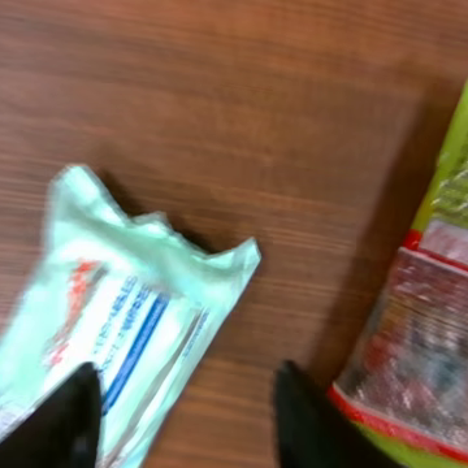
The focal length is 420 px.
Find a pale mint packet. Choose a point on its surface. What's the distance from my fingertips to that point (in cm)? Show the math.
Where the fingertips would meet: at (187, 384), depth ≈ 9.5 cm
Pale mint packet: at (130, 297), depth ≈ 16.1 cm
Forward = object depth − fingertip depth = 16.1 − 9.5 = 6.6 cm
Right of the fingertips ≈ -2.2 cm
Down from the fingertips ≈ -1.0 cm
Straight-line distance = √(forward² + right² + down²) = √(6.6² + (-2.2)² + (-1.0)²) = 7.0 cm
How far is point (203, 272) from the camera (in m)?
0.161
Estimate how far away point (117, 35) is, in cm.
15.4
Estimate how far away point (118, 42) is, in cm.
15.5
